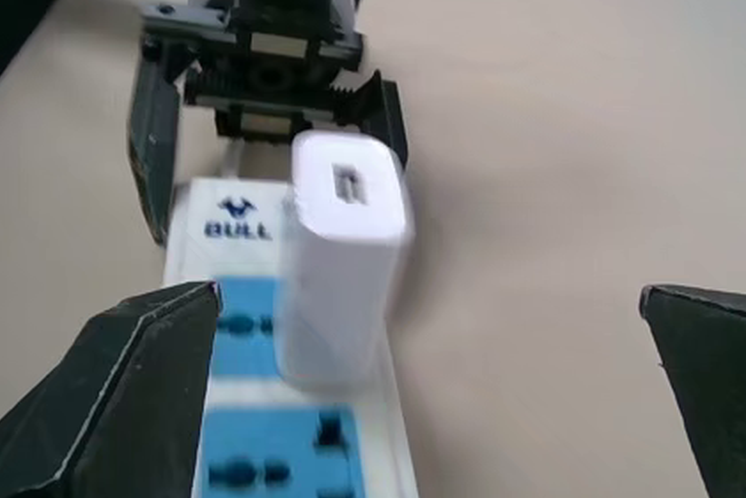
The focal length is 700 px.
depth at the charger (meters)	0.145
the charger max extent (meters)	0.060
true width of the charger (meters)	0.027
